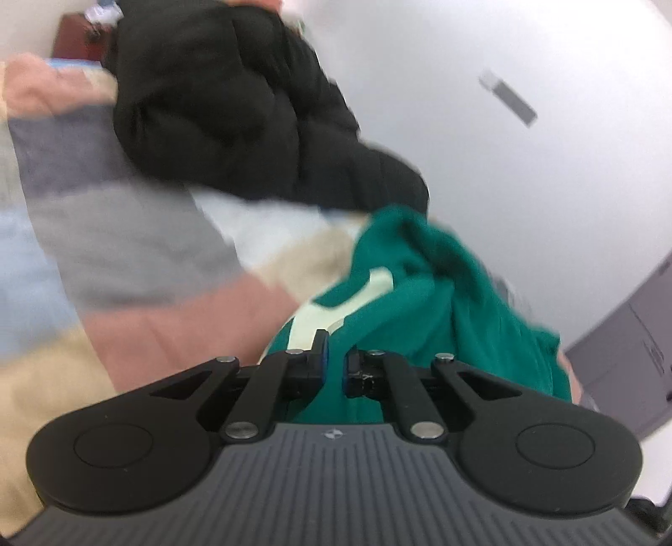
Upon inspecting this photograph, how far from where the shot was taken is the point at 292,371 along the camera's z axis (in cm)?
9.8

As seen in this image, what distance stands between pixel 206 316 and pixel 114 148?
207 millimetres

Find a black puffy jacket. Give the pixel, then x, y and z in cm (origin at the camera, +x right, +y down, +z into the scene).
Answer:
(235, 114), at (-10.3, -15.8, 28.3)

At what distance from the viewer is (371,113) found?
4.969ft

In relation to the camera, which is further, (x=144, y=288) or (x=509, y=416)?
(x=144, y=288)

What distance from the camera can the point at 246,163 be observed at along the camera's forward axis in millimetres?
312

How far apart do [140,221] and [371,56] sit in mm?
1611

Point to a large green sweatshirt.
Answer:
(437, 303)

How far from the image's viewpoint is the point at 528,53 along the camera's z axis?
1.10m

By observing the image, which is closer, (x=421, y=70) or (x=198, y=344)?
(x=198, y=344)

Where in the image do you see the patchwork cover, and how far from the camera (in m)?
(126, 252), 0.203 m

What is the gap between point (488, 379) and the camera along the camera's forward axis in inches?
3.32

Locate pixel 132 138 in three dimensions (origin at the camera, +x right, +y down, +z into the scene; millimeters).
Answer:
(-186, -119, 225)

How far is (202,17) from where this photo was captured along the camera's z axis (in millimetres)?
222

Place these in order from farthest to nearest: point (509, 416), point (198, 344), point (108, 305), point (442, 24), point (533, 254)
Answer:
1. point (533, 254)
2. point (442, 24)
3. point (198, 344)
4. point (108, 305)
5. point (509, 416)

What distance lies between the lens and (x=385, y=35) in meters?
1.30

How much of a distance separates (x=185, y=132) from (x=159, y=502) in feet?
0.96

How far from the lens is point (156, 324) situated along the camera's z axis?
195 millimetres

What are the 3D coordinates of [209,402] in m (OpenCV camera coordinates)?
(-0.033, 0.035, 0.073)

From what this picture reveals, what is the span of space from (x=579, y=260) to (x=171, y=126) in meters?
2.00
